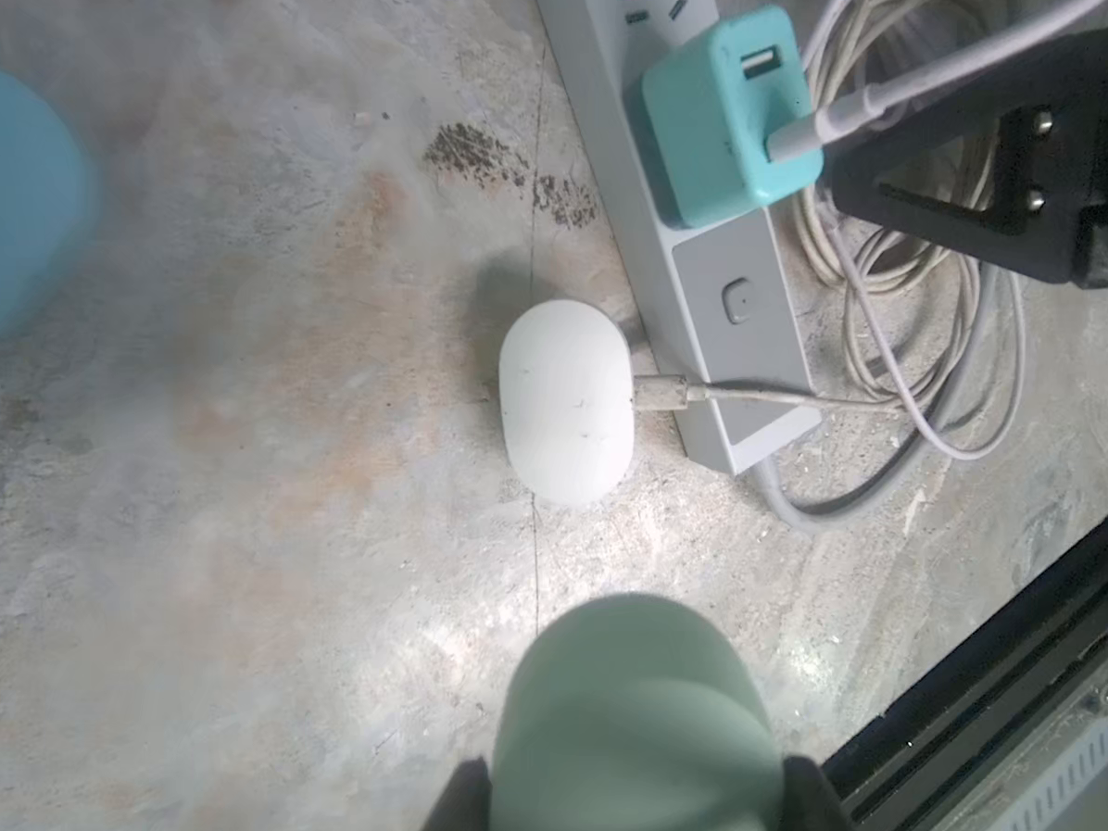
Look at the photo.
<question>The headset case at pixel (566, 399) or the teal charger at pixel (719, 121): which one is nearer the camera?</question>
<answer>teal charger</answer>
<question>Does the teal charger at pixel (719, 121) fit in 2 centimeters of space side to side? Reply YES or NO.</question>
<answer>NO</answer>
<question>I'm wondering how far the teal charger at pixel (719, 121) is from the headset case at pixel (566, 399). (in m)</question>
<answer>0.081</answer>
